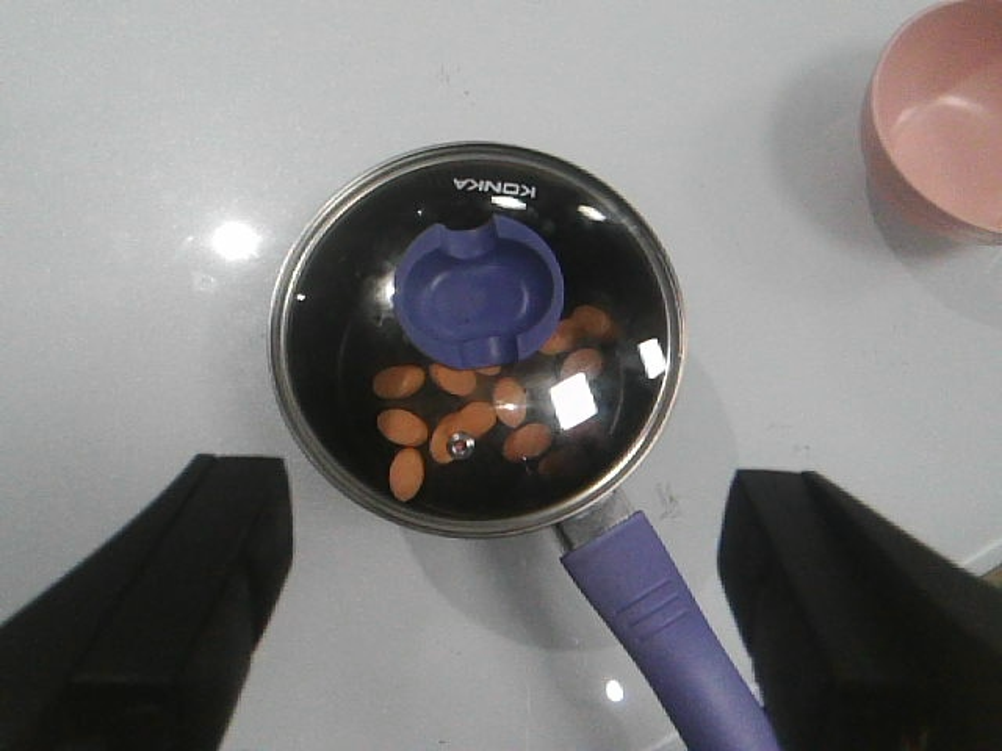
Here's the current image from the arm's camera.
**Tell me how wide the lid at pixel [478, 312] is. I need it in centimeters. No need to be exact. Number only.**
17

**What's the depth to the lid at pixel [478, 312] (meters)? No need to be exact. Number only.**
0.27

